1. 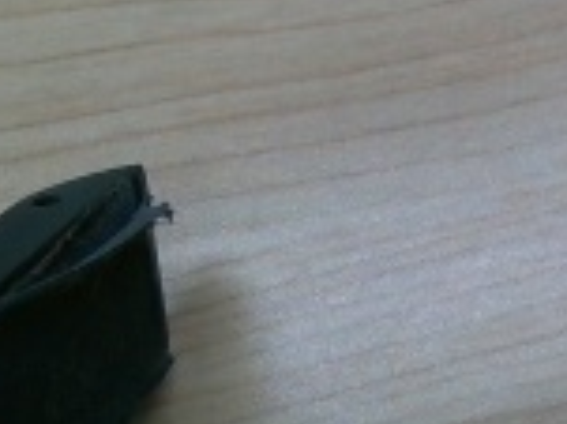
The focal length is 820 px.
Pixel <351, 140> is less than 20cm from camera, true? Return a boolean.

true

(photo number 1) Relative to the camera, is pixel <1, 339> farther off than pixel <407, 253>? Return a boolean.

false

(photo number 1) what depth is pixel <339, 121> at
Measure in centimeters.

11.0cm

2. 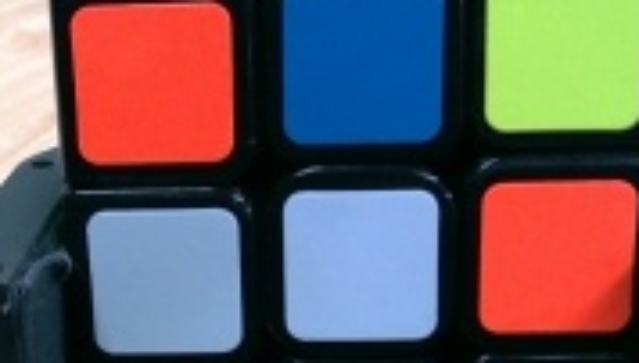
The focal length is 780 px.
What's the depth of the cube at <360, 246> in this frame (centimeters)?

8.1cm

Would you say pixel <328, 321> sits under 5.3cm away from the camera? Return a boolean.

false

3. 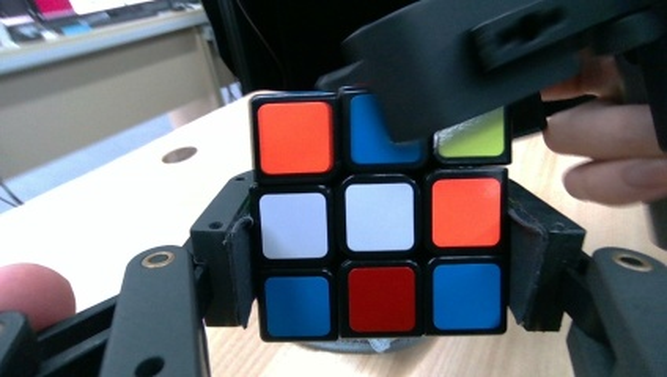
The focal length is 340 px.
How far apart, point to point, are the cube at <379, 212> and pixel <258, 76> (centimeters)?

155.7cm

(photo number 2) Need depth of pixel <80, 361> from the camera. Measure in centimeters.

8.4cm

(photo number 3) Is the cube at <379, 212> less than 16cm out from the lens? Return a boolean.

true

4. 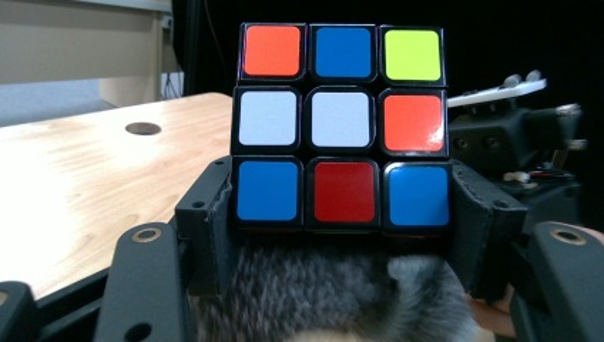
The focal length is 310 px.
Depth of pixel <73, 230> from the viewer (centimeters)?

26.6cm

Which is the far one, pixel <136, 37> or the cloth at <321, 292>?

pixel <136, 37>

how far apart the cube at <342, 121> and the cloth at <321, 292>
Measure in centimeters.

4.9cm

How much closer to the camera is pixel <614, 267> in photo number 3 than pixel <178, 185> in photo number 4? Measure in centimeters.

29.6cm

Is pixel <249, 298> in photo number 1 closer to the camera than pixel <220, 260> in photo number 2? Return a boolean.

false

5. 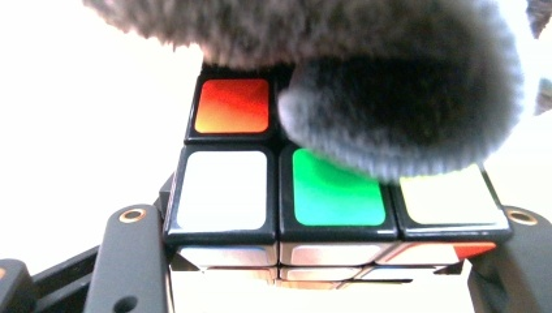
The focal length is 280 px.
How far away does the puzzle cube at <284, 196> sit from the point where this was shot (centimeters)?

6.3cm

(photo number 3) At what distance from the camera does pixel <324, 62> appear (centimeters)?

135.4cm

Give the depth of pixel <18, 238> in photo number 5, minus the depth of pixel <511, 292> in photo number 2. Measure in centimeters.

8.7cm

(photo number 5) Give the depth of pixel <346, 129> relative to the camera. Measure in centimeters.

7.3cm

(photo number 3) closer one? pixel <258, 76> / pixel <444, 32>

pixel <444, 32>

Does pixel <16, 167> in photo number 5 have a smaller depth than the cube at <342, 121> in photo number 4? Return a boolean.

false

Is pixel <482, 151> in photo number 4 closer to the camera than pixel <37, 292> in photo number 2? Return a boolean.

false

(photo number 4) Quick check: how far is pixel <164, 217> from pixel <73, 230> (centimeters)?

7.4cm

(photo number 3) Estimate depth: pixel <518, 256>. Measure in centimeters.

8.0cm

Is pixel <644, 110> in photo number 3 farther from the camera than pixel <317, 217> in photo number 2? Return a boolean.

true

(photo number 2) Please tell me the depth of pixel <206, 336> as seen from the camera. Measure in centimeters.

8.3cm

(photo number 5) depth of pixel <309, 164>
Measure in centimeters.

6.7cm

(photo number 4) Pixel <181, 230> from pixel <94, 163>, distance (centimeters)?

35.8cm

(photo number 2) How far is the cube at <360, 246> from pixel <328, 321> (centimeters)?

0.9cm

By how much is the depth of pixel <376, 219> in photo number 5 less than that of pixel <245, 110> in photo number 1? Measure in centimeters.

5.4cm

